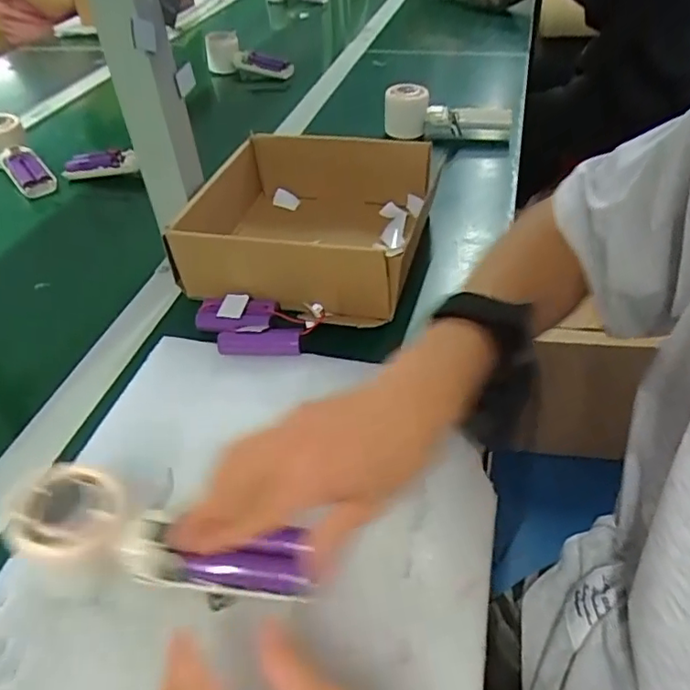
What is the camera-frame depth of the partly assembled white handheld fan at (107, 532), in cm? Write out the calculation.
Edge pixels: (7, 526), (306, 538)
True size parallel to the image plane: about 16.3 cm
Size in the image = sqrt((306 - 7)^2 + (538 - 526)^2) = 299 px
Focal length: about 580 px
Distance = focal length * true size / size in the image = 580 * 16.3 / 299 = 31.6 cm
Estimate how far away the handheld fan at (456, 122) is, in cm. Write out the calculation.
Edge pixels: (384, 111), (512, 114)
True size parallel to the image plane: about 17.3 cm
Size in the image = sqrt((512 - 384)^2 + (114 - 111)^2) = 128 px
Distance = focal length * true size / size in the image = 580 * 17.3 / 128 = 78.4 cm
